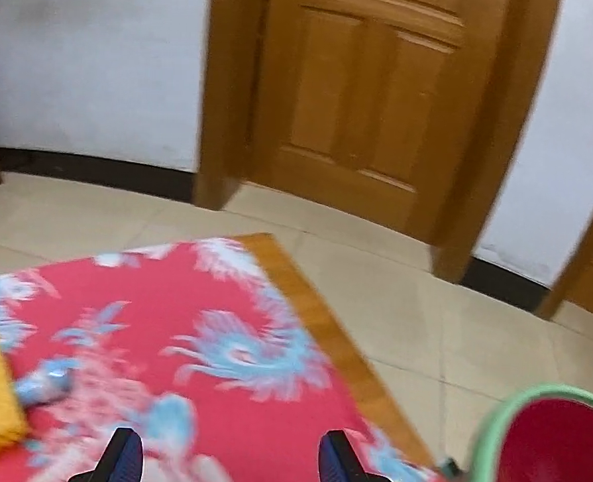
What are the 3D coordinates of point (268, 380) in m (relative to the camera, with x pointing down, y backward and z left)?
(0.083, -0.234, 0.016)

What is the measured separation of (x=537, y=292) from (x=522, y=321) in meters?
0.12

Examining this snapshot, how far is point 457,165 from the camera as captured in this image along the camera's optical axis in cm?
139.7

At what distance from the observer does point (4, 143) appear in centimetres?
145.2

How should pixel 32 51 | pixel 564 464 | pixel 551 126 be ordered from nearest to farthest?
pixel 564 464 < pixel 551 126 < pixel 32 51

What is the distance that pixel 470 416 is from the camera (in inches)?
36.14

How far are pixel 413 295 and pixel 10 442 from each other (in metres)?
1.24

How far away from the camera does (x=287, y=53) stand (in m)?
1.38

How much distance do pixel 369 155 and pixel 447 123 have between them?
0.32 metres

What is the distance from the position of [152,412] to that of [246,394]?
0.181 ft

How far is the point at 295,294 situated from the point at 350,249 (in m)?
1.12

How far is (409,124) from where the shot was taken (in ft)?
4.55

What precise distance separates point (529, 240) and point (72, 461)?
142.3 centimetres

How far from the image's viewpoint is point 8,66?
1253 mm

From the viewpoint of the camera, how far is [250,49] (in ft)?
4.33

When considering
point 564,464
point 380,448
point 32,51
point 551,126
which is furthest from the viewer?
point 32,51

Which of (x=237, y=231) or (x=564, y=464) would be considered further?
(x=237, y=231)

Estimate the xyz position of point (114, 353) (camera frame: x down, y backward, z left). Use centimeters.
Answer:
(6.6, -22.7, 11.2)

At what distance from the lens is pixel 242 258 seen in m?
0.33

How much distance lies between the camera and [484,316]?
1273 mm

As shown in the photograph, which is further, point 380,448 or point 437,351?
point 437,351

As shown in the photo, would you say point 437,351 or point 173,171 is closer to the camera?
point 437,351

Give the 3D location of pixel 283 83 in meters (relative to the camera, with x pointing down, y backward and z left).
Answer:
(-0.586, -1.436, 0.029)
